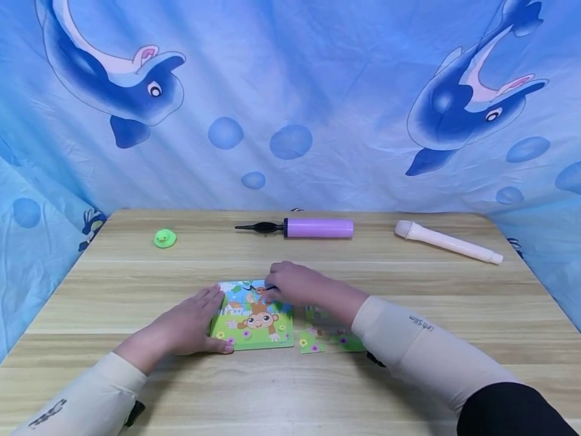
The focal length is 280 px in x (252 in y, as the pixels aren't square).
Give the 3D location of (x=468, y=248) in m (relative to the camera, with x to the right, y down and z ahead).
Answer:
(0.405, 0.077, 0.630)

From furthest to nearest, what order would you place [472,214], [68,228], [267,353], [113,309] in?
1. [472,214]
2. [68,228]
3. [113,309]
4. [267,353]

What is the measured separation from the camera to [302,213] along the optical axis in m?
0.766

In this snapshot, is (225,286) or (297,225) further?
(297,225)

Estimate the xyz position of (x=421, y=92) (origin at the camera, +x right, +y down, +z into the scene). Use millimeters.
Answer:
(218, -233, 463)

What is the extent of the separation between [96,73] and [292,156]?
37.4cm

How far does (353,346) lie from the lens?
0.485m

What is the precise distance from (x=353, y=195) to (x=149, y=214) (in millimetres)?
543

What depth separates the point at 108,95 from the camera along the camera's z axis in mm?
507

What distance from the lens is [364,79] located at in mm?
444

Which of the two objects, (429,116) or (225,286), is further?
(225,286)

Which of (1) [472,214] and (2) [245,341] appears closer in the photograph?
(2) [245,341]

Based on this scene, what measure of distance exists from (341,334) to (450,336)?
0.658 feet

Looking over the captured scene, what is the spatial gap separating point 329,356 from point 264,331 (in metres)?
0.122

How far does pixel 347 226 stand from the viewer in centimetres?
65.9

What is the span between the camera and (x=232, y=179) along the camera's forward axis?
661 mm

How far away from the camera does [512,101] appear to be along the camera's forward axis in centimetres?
49.6

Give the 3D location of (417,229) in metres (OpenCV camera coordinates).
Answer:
(0.299, 0.031, 0.657)

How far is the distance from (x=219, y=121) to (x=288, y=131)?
13.5 cm

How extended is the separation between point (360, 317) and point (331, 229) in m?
0.294

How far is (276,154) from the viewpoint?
611 mm

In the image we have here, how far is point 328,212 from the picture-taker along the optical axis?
2.523 ft

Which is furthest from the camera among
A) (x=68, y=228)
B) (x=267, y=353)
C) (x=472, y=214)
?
(x=472, y=214)
